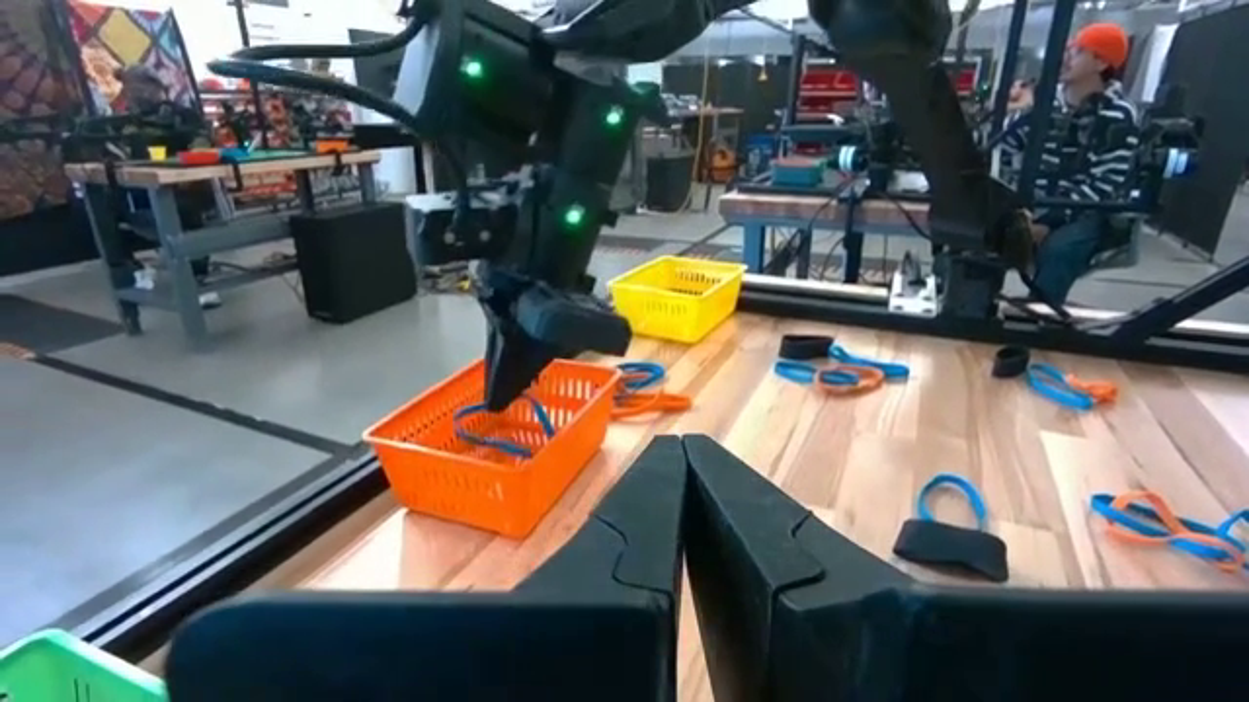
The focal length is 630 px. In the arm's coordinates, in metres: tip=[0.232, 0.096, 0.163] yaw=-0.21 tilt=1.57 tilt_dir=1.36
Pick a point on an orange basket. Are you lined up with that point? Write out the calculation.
Orange basket: at (461, 480)
Going straight down, the gripper lands: below the picture
Error right in the picture ≈ -0.108 m
Error up in the picture ≈ 0.212 m
Picture right, in the arm's axes = (cos(yaw), sin(yaw)) = (cos(-0.21), sin(-0.21)) = (0.978, -0.208)
Picture up, in the arm's axes = (-sin(yaw), cos(yaw)) = (0.208, 0.978)
Move = error right * picture right + error up * picture up = -0.108 * (0.978, -0.208) + 0.212 * (0.208, 0.978) = (-0.062, 0.230) m
Goal = tip + move = (0.232, 0.096) + (-0.062, 0.230) = (0.170, 0.326) m
Distance to move = sqrt((-0.062)^2 + 0.230^2) = 0.238 m
Lined up (within 0.02 m)? 0.238 >= 0.02, so no
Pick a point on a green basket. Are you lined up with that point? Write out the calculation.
Green basket: at (53, 669)
Going straight down, the gripper lands: below the picture
Error right in the picture ≈ -0.222 m
Error up in the picture ≈ 0.077 m
Picture right, in the arm's axes = (cos(yaw), sin(yaw)) = (cos(-0.21), sin(-0.21)) = (0.978, -0.208)
Picture up, in the arm's axes = (-sin(yaw), cos(yaw)) = (0.208, 0.978)
Move = error right * picture right + error up * picture up = -0.222 * (0.978, -0.208) + 0.077 * (0.208, 0.978) = (-0.201, 0.121) m
Goal = tip + move = (0.232, 0.096) + (-0.201, 0.121) = (0.031, 0.217) m
Distance to move = sqrt((-0.201)^2 + 0.121^2) = 0.235 m
Lined up (within 0.02 m)? 0.235 >= 0.02, so no
